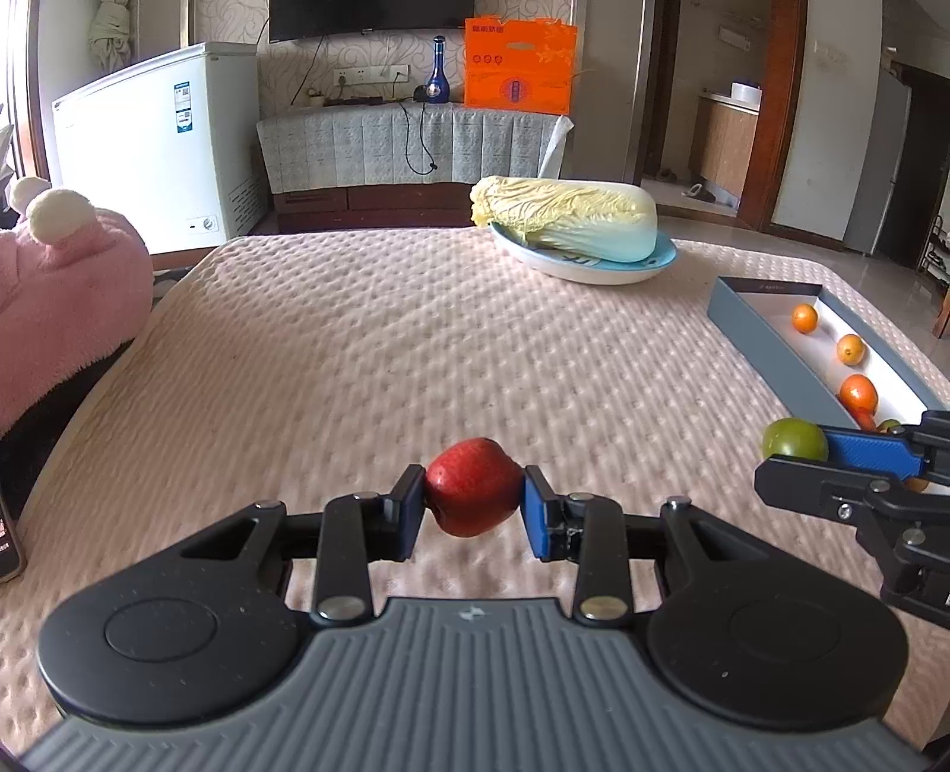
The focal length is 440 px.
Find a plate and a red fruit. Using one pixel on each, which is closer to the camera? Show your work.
Plate: at (582, 269), depth: about 38.3 cm
Red fruit: at (473, 483), depth: about 13.7 cm
Compare the depths: 13.7 < 38.3
Answer: red fruit
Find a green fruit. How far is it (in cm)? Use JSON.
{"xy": [796, 438], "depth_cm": 12.7}
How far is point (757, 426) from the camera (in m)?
0.27
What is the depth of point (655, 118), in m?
2.82
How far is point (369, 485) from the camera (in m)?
0.22
